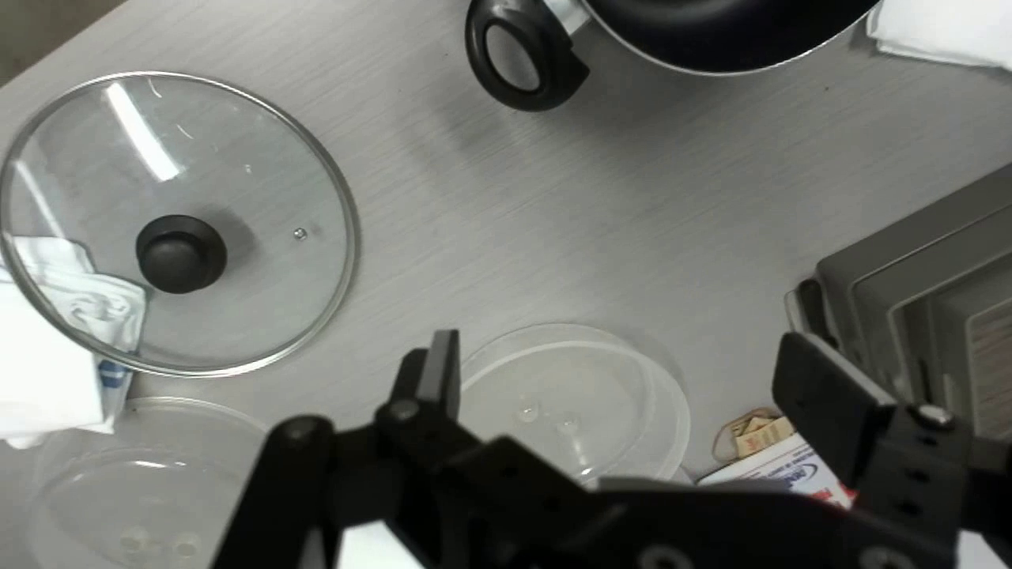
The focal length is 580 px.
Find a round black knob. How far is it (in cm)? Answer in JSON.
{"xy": [180, 246], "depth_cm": 39.0}
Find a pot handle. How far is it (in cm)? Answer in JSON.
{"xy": [528, 28], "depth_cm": 31.9}
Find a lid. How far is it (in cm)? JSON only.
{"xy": [167, 172], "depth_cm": 42.5}
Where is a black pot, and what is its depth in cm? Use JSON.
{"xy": [718, 38], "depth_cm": 39.5}
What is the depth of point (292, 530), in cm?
8.4
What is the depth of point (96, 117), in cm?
40.0
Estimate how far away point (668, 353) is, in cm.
56.7
